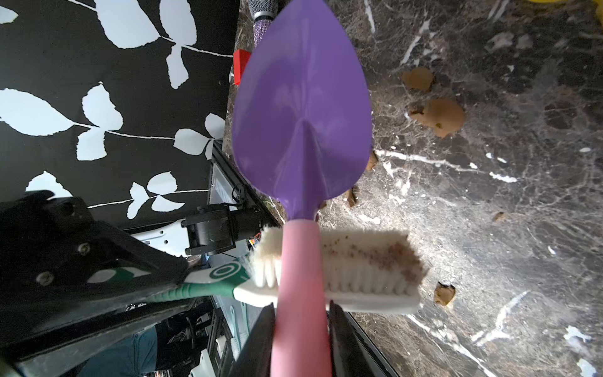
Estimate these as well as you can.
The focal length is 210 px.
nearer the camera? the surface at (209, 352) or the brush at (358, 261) the brush at (358, 261)
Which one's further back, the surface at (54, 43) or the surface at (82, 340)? the surface at (54, 43)
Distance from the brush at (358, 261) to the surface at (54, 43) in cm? about 61.7 centimeters
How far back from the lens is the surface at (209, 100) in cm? about 58.0 centimeters
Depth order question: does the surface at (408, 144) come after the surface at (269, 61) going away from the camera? yes
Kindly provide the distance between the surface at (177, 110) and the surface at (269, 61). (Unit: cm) about 56.0 centimeters
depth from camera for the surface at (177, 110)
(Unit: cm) about 55.3 centimeters
